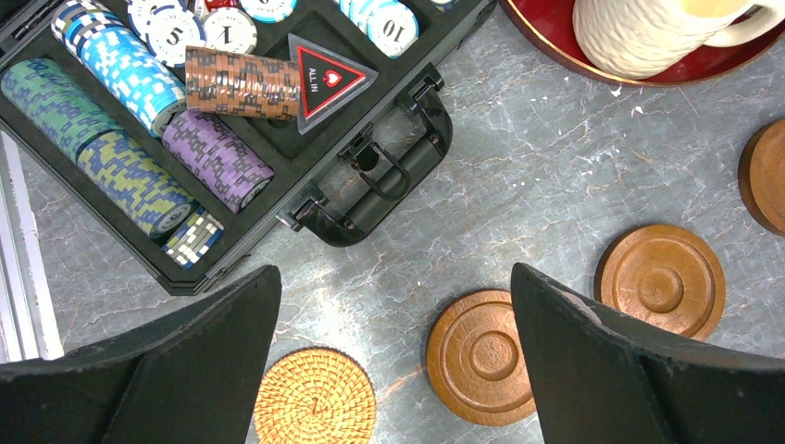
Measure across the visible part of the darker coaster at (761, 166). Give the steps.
True size ≈ 8.3 cm
Edges: (761, 129), (761, 224)
Size in pixels = 224 − 129 = 95 px
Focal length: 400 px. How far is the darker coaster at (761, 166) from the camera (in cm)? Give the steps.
Distance from the camera = focal length × true size ÷ size in pixels = 400 × 8.3 ÷ 95 = 34.9 cm
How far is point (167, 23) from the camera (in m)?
0.268
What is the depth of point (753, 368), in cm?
4.8
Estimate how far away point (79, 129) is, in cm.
25.7
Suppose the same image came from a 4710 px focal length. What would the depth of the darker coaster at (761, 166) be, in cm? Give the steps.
Distance from the camera = focal length × true size ÷ size in pixels = 4710 × 8.3 ÷ 95 = 411.5 cm
